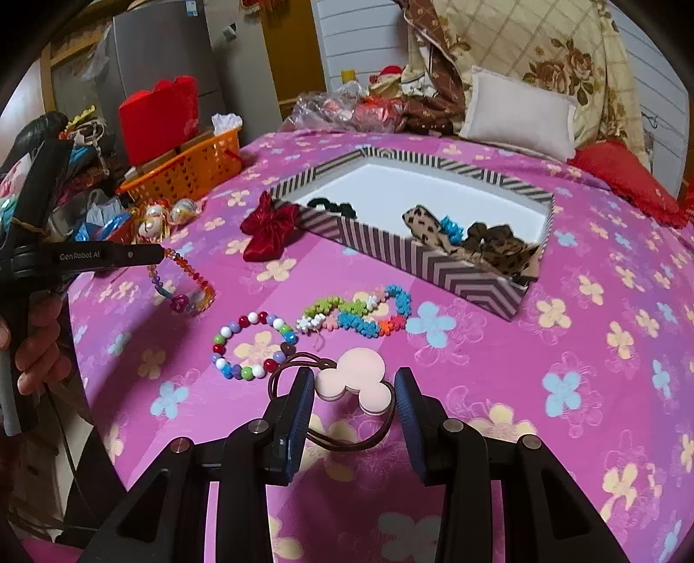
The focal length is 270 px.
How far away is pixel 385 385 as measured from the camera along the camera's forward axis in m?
0.123

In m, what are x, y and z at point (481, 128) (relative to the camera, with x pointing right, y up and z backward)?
(0.433, 0.586, -0.651)

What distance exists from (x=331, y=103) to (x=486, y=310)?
1.032 m

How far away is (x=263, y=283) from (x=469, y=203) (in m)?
0.276

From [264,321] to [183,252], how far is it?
0.230 m

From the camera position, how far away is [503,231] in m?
0.205

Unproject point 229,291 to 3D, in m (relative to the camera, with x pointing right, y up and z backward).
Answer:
(-0.123, 0.016, -0.255)

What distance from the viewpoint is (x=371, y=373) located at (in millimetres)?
126

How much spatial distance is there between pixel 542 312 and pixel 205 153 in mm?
656

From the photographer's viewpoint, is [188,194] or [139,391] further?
[188,194]

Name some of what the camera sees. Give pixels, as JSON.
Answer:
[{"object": "orange bead bracelet", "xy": [187, 282]}, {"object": "hair tie", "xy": [356, 377]}]

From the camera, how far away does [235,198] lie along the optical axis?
0.417 meters

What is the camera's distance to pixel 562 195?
13.06 inches

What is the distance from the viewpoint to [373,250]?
249 millimetres

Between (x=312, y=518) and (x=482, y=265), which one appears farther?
(x=482, y=265)

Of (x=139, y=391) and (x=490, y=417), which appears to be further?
(x=139, y=391)

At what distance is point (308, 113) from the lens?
2.424 feet

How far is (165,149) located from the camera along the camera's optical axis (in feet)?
1.299
